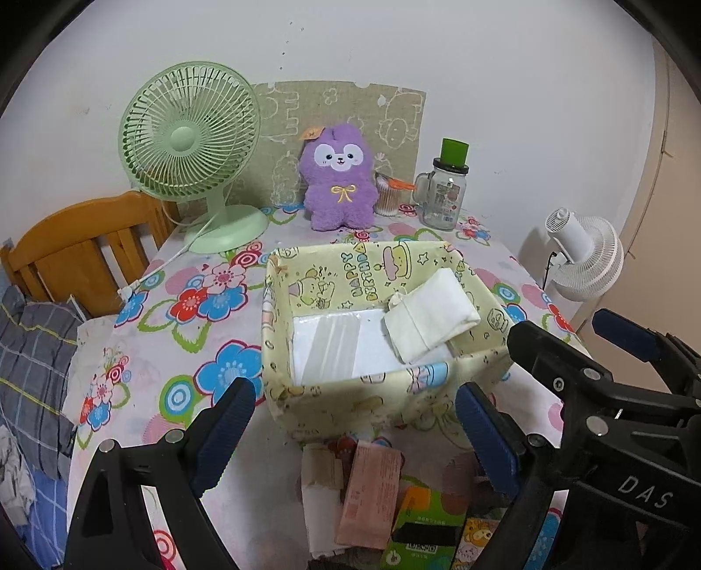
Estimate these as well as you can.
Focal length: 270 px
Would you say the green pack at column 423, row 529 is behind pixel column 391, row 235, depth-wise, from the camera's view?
No
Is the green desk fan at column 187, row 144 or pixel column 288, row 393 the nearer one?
Pixel column 288, row 393
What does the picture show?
A black gripper reaches over a table with a yellow printed basket, a purple plush toy, a green fan and several packs.
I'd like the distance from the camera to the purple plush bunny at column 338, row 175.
17.3 in
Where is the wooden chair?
Next to the table, on the left
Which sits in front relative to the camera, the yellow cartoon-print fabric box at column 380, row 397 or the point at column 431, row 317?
The yellow cartoon-print fabric box
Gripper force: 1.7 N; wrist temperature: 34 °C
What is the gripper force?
1.7 N
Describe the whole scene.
A table with a flowery cover stands against a pale wall, with a printed basket in the middle holding white items. Behind it are a green fan, a purple plush toy and a glass jar with a green lid, while a white fan is on the right. Black gripper jaws reach in from the bottom, with several packs lying between them.
